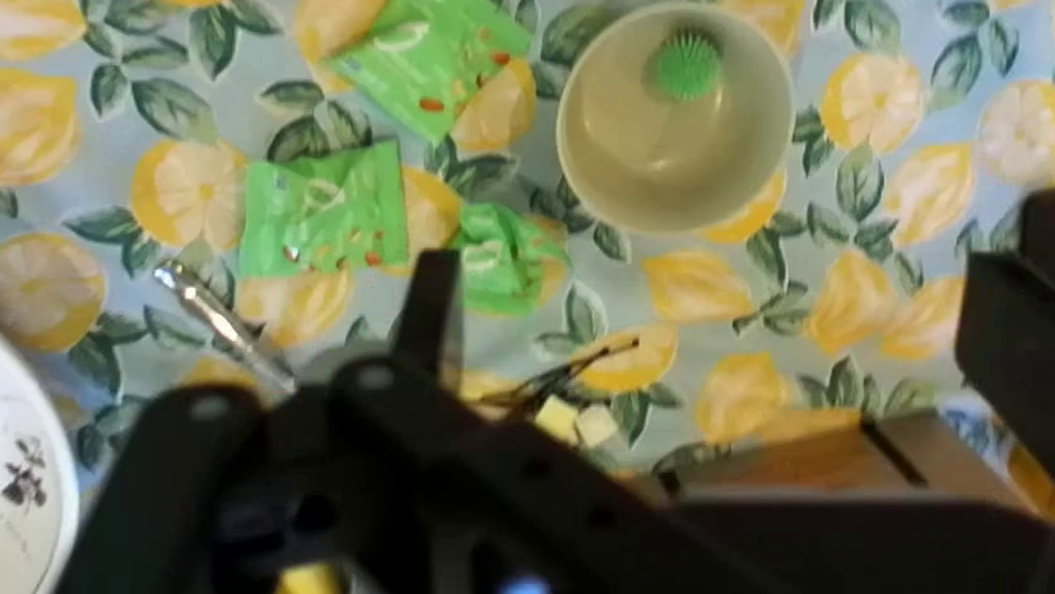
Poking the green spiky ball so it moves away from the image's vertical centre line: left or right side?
left
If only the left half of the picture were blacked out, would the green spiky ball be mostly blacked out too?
no
